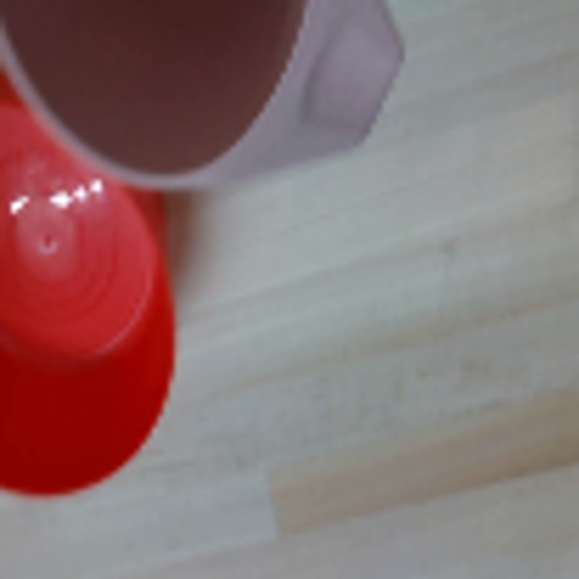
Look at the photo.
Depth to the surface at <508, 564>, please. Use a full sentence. Looking through the camera, the surface at <508, 564> is about 0.362 metres away.
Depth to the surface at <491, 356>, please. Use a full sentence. Looking through the camera, the surface at <491, 356> is about 0.314 metres away.
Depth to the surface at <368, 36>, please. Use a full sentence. Looking through the camera, the surface at <368, 36> is about 0.177 metres away.
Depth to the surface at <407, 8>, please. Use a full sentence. Looking through the camera, the surface at <407, 8> is about 0.256 metres away.
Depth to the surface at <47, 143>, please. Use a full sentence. Looking through the camera, the surface at <47, 143> is about 0.276 metres away.
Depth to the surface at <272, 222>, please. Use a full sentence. Looking through the camera, the surface at <272, 222> is about 0.287 metres away.
